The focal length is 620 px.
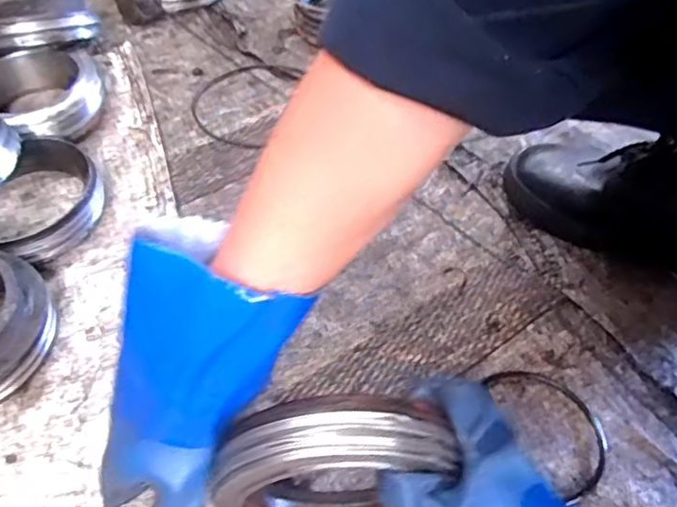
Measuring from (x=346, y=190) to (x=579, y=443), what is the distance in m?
0.32

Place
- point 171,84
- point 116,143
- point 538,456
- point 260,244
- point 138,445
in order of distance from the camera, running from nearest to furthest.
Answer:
point 260,244
point 138,445
point 538,456
point 116,143
point 171,84

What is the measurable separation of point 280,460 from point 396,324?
9.58 inches

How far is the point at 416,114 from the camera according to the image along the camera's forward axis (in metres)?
0.27

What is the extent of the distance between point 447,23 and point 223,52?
0.63 metres

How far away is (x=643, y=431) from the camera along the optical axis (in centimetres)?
49.0

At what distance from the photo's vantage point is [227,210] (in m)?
0.64

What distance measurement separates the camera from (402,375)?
20.22 inches

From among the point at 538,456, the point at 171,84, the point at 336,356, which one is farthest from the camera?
the point at 171,84

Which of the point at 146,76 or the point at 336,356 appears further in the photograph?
the point at 146,76

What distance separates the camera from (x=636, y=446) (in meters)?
0.48

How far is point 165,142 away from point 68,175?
0.11 meters

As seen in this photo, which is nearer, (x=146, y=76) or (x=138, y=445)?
(x=138, y=445)

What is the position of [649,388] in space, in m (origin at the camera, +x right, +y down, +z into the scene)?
(0.254, 0.111, 0.515)

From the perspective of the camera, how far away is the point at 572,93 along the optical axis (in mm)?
248

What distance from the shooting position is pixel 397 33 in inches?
9.53

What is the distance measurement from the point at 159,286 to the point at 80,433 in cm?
23.3

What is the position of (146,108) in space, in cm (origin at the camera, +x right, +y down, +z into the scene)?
(-22.6, -17.0, 71.7)

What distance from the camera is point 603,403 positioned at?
507 millimetres

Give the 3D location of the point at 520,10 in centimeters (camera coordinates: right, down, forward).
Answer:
(6.6, -8.8, 23.1)

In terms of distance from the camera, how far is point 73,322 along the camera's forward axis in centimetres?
53.8

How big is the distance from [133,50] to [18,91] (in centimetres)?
15.3
